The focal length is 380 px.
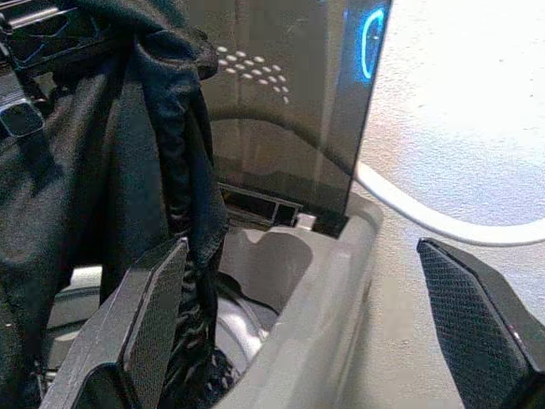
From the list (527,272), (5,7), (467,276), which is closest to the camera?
(467,276)

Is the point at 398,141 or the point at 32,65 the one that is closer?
the point at 32,65

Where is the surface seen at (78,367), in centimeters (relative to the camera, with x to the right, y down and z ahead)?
(-3.4, 2.9, 6.6)

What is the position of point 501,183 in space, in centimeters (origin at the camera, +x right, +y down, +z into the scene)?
(25.9, -2.4, 42.9)

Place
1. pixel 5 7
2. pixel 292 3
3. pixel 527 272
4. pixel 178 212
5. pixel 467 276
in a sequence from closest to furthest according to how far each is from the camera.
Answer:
pixel 467 276 → pixel 5 7 → pixel 178 212 → pixel 292 3 → pixel 527 272

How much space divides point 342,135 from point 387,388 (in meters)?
0.420

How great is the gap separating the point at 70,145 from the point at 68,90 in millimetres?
25

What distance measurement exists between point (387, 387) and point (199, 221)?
0.502 meters

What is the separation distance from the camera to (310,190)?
1.185 ft

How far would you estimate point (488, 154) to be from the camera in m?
0.427

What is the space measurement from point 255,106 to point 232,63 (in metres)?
0.048

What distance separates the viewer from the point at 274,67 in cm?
34.8

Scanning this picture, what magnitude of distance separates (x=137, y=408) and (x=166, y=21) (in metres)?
0.143

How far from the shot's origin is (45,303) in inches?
5.48

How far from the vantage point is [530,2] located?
0.375 meters

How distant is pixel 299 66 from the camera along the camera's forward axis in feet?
1.104

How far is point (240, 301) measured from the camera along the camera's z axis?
43.4 cm

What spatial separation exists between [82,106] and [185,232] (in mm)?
74

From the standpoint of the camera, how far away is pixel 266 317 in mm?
411

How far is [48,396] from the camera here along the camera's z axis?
6.3cm

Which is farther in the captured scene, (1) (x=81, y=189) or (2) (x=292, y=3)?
(2) (x=292, y=3)

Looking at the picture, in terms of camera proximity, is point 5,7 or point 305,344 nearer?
point 5,7

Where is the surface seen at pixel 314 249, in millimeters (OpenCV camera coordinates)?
(35, 38, 322)
